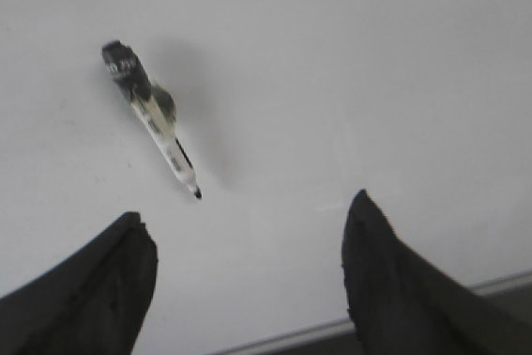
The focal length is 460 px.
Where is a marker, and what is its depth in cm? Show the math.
Location: (152, 104)
Edges: (112, 43), (192, 164)
Span in the image = sqrt((192 - 112)^2 + (164 - 43)^2) = 145 px
Physical span ≈ 10.4 cm
Distance from the camera = focal length * physical span / span in the image = 460 * 10.4 / 145 = 33.0 cm
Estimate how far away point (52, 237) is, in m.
0.366
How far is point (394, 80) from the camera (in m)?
0.363
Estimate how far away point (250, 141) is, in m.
0.363
